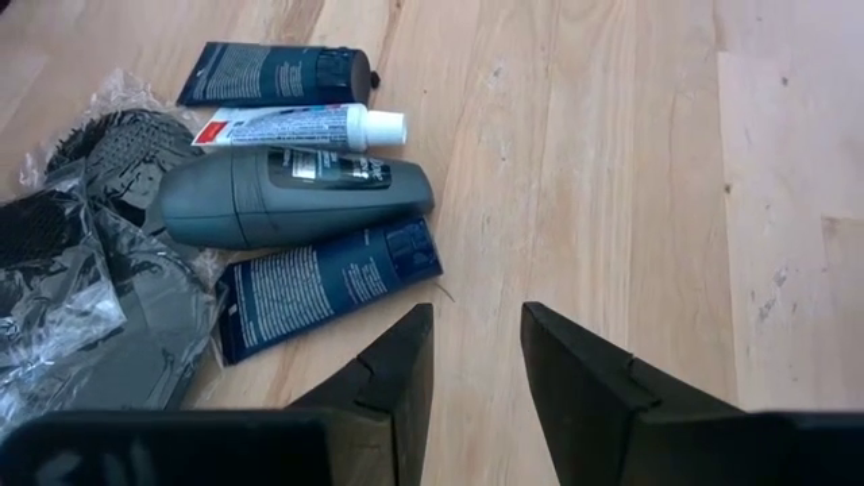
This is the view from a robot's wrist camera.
- In a Cartesian frame with y pointing up over the image, would subtracting the y of the white tube from the y of the dark blue packet seen at (x=299, y=288) give a negative or positive number?
- Negative
- Printing this photo line by line beginning at the top, would the white tube start printing later than the dark blue packet seen at (x=299, y=288)?
- No
